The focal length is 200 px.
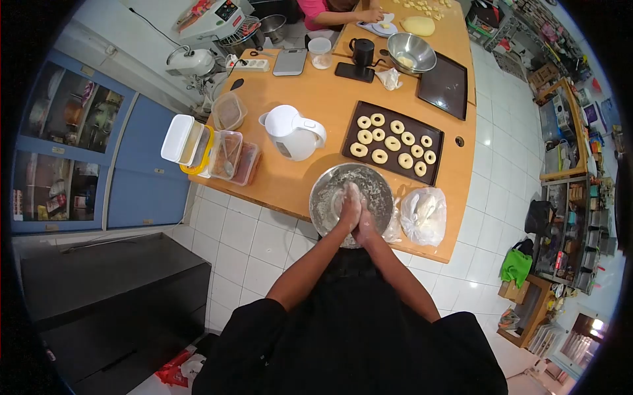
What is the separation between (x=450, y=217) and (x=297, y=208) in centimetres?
59.8

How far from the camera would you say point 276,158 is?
75.3 cm

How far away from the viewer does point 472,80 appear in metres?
0.648

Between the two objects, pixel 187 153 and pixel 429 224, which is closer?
pixel 187 153

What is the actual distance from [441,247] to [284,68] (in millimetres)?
982

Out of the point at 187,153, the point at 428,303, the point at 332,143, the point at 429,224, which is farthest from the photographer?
the point at 332,143

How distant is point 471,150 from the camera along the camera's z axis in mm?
679

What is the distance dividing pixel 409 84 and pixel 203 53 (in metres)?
1.182

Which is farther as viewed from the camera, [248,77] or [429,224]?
[248,77]

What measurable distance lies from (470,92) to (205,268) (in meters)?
2.192

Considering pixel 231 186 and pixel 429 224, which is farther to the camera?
pixel 231 186

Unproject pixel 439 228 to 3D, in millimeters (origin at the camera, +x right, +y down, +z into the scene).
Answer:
(427, 85, 633)

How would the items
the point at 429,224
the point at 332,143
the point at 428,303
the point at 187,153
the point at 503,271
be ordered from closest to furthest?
the point at 428,303
the point at 187,153
the point at 429,224
the point at 332,143
the point at 503,271

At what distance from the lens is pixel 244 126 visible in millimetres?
773

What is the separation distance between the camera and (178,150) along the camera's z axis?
0.491 meters

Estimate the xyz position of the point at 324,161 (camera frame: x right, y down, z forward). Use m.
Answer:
(0.014, -0.161, 0.730)

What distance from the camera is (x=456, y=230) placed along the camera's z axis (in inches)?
26.37

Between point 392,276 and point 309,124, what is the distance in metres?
0.448

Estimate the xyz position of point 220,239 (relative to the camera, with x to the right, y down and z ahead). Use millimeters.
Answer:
(-838, 293, 1543)

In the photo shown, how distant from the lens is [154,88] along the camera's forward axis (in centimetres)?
87.6

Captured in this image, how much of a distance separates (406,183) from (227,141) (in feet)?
2.206

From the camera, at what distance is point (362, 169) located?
2.135ft

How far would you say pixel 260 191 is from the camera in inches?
30.11
